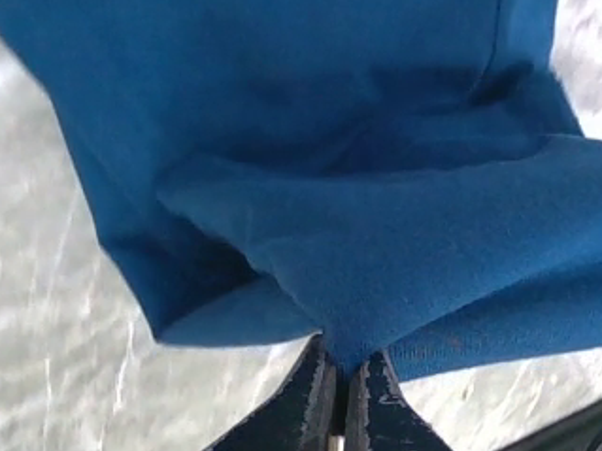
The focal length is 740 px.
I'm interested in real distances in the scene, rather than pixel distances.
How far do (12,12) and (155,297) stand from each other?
109 millimetres

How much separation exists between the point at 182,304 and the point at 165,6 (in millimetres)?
109

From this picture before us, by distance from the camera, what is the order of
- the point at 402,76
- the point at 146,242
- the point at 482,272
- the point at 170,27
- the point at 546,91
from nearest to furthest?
the point at 482,272 → the point at 170,27 → the point at 146,242 → the point at 402,76 → the point at 546,91

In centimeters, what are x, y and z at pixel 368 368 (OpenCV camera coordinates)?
(1.1, 2.4, 12.2)

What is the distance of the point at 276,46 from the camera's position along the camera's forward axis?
273mm

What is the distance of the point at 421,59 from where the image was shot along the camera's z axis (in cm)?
30.4

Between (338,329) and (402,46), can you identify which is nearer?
(338,329)

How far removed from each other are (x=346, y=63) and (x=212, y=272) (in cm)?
9.6

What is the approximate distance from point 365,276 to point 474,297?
0.028 m

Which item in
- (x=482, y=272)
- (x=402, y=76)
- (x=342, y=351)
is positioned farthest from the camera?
(x=402, y=76)

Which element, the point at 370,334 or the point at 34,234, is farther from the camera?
the point at 34,234

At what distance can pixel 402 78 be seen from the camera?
0.304 metres

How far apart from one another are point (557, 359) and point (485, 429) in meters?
0.071

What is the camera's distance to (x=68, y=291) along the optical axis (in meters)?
0.287

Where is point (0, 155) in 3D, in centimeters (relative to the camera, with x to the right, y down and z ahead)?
(-9.7, -2.2, 25.2)

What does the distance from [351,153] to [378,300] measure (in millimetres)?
162

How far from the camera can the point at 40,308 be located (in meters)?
0.284

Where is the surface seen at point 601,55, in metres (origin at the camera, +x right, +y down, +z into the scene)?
(0.158, -0.090, 0.380)

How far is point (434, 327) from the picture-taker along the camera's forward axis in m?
0.159

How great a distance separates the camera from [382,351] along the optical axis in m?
0.133

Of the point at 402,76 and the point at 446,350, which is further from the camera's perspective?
the point at 402,76

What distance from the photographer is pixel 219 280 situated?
29.3 cm

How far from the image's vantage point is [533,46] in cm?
32.9
